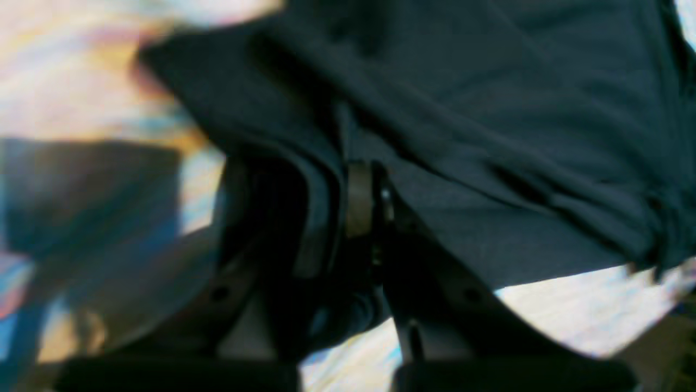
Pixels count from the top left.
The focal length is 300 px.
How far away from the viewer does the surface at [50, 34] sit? Around 74 millimetres.
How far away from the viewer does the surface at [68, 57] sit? Around 77 millimetres.
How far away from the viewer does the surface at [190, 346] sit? Around 53 millimetres.
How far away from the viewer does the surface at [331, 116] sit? Around 110 millimetres.
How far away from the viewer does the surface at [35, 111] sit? Around 75 millimetres.
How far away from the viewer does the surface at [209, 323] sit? Around 58 millimetres.
